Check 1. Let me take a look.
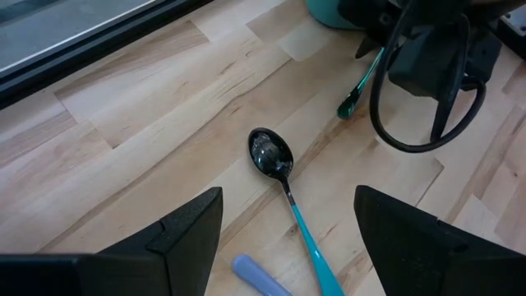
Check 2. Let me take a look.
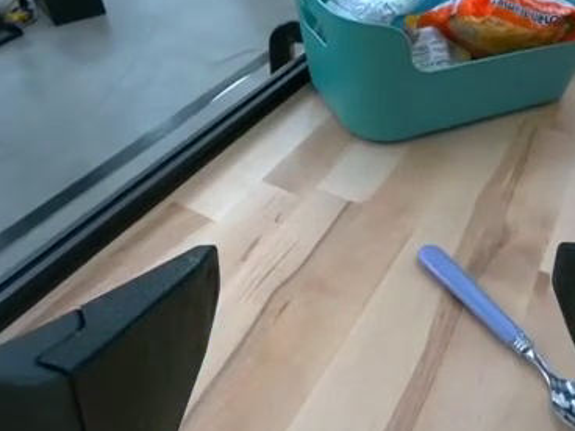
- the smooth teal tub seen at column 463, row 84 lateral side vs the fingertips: right
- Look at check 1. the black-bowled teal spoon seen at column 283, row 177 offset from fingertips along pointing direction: 6 inches
